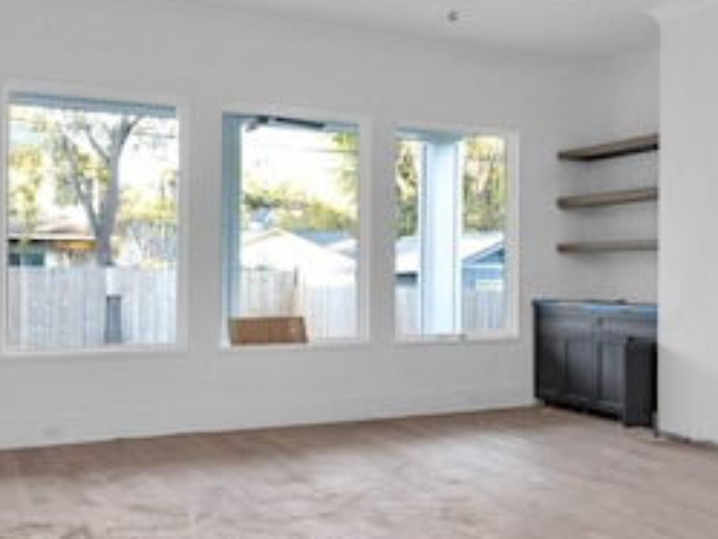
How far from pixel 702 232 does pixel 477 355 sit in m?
2.35

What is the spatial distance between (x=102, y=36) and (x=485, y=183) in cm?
333

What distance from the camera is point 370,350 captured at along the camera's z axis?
23.8ft

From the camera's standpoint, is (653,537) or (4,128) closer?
(653,537)

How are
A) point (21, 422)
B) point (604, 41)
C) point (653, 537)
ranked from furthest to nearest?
point (604, 41) > point (21, 422) > point (653, 537)

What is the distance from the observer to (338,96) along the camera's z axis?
23.6ft

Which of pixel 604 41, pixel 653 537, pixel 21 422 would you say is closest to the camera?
pixel 653 537

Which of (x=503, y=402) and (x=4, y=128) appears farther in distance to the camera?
(x=503, y=402)

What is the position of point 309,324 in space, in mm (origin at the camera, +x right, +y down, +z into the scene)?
(-361, 439, 7225)

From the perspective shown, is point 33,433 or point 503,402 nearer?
point 33,433

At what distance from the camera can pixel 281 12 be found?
6.80 meters

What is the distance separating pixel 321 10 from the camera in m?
6.68

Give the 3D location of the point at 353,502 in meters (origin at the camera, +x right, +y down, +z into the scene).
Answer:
(-0.01, 1.17, 4.53)

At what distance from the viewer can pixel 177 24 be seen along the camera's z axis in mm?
6681

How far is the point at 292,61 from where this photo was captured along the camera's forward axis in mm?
7036

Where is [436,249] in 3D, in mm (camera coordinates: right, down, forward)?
(704, -171, 7882)

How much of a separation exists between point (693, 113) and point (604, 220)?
1.97 m

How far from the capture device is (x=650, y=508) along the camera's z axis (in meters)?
4.30

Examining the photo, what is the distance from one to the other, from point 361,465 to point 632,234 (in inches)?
138

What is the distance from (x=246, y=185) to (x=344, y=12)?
58.2 inches

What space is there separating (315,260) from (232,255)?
0.68m

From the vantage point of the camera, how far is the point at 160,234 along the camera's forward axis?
674 cm

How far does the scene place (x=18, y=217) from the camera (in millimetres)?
6433
